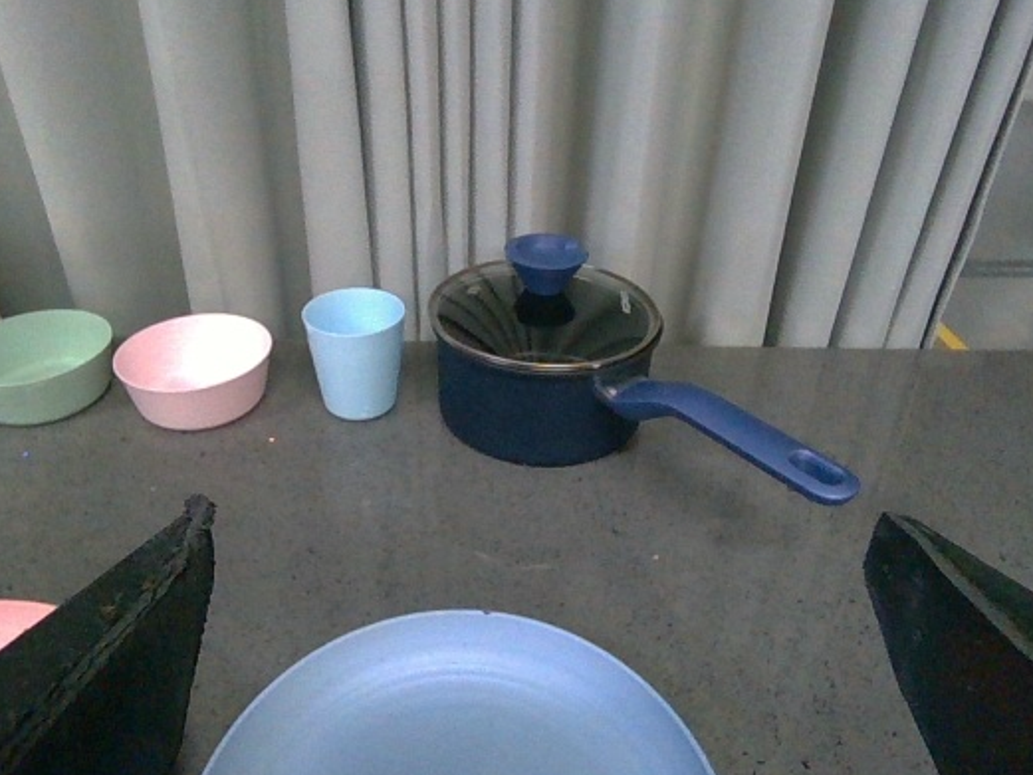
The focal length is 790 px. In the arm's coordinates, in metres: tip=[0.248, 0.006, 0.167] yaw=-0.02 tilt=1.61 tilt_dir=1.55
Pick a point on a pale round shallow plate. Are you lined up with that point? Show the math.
Pale round shallow plate: at (449, 716)
Going straight down, the gripper lands: below the image
Error right in the image ≈ -0.026 m
Error up in the image ≈ 0.177 m
Image right, in the arm's axes = (cos(yaw), sin(yaw)) = (cos(-0.02), sin(-0.02)) = (1.000, -0.020)
Image up, in the arm's axes = (-sin(yaw), cos(yaw)) = (0.020, 1.000)
Move = error right · image right + error up · image up = -0.026 · (1.000, -0.020) + 0.177 · (0.020, 1.000) = (-0.022, 0.178) m
Goal = tip + move = (0.248, 0.006) + (-0.022, 0.178) = (0.226, 0.184) m
Length of the move = √((-0.022)² + 0.178²) = 0.179 m
Lined up (within 0.02 m)? 0.179 ≥ 0.02, so no
